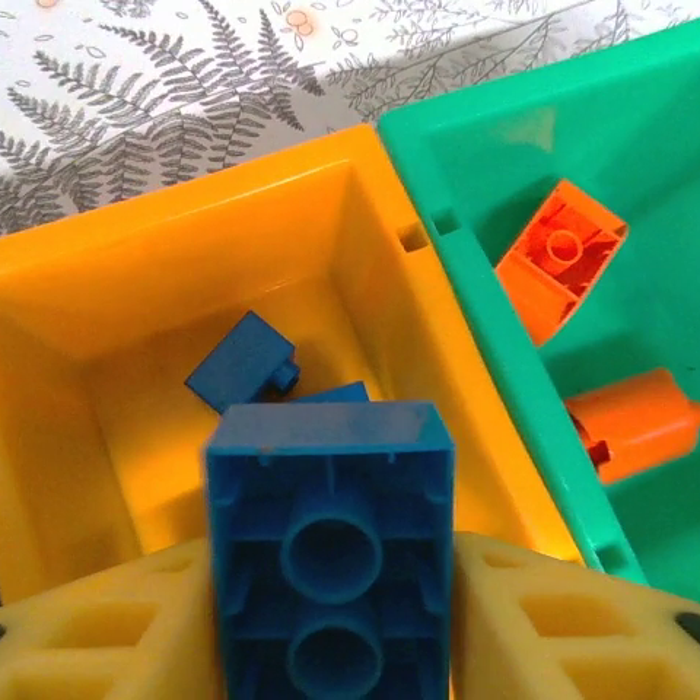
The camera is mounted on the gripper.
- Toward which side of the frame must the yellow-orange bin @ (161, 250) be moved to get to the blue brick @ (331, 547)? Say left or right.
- Right
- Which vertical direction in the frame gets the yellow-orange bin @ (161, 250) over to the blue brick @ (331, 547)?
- Down
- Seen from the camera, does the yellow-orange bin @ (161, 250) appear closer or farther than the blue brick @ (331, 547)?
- Farther
